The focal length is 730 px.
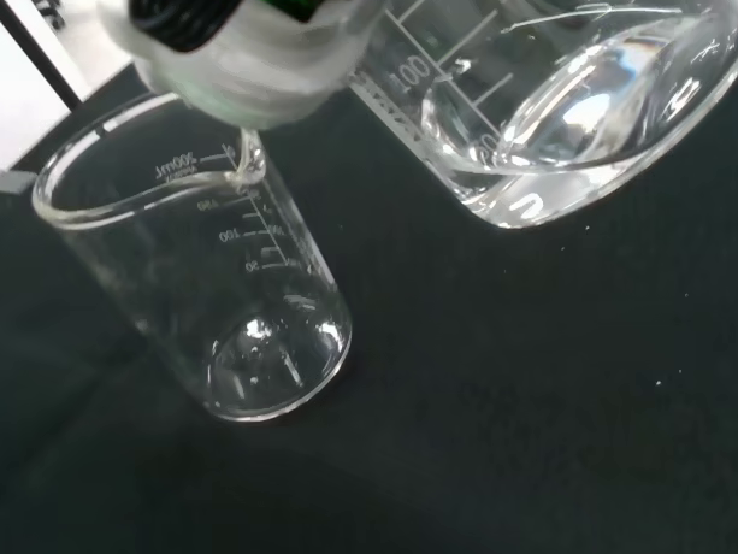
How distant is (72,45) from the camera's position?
8.713 ft

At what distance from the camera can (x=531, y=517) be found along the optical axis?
0.194m

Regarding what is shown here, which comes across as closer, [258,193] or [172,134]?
[258,193]

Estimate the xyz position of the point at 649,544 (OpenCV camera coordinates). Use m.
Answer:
(0.068, 0.065, 0.179)

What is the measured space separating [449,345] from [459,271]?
0.036 meters

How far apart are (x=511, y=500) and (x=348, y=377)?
0.074 meters

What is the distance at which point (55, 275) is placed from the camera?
0.366 m

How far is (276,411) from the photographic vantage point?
24.8 cm

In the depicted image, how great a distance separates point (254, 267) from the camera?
0.751ft

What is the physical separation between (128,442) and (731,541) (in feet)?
0.631

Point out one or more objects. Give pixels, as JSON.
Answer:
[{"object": "standing beaker", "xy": [208, 284]}, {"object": "held beaker", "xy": [545, 105]}]

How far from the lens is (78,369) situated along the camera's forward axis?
305mm

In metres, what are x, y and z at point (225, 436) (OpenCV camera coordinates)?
(-0.048, 0.054, 0.250)

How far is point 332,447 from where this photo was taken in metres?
0.232

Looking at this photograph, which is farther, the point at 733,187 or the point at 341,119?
the point at 341,119

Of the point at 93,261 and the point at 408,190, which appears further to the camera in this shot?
the point at 408,190

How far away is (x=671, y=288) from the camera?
0.234m

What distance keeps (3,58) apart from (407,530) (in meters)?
1.894
